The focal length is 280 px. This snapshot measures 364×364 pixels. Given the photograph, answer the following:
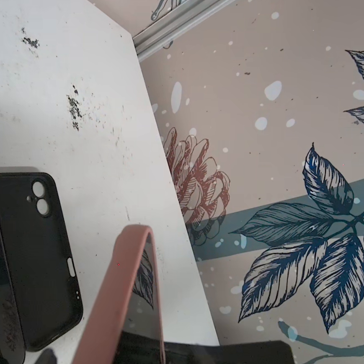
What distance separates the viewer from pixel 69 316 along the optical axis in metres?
0.263

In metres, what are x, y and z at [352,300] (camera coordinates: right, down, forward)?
(0.302, 0.206, 0.589)

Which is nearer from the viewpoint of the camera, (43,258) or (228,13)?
(43,258)

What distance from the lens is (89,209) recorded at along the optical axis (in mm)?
343

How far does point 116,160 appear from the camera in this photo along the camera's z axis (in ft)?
1.448

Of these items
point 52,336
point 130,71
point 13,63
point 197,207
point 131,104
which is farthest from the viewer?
point 197,207

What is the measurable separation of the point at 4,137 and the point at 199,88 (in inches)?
19.41

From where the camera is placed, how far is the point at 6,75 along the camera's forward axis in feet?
0.910

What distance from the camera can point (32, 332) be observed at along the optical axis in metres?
0.219

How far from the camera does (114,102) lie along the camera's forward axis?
48.8 centimetres

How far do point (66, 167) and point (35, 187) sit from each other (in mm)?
60

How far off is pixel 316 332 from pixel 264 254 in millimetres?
165

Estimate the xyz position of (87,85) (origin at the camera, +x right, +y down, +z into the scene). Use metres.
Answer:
(-0.146, -0.139, 0.422)

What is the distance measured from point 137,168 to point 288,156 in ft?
0.994

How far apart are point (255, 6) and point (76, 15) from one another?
1.198ft

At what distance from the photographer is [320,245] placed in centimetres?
60.1

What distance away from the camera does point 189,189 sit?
692 mm

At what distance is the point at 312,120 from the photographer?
1.960ft

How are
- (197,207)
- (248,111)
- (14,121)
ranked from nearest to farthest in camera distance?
(14,121) < (248,111) < (197,207)

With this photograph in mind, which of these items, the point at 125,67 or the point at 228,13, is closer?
the point at 125,67

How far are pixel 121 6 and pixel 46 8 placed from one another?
236 mm

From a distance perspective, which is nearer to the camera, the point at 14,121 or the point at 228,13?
the point at 14,121

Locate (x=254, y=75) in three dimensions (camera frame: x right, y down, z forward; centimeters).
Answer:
(13.7, -20.1, 63.2)
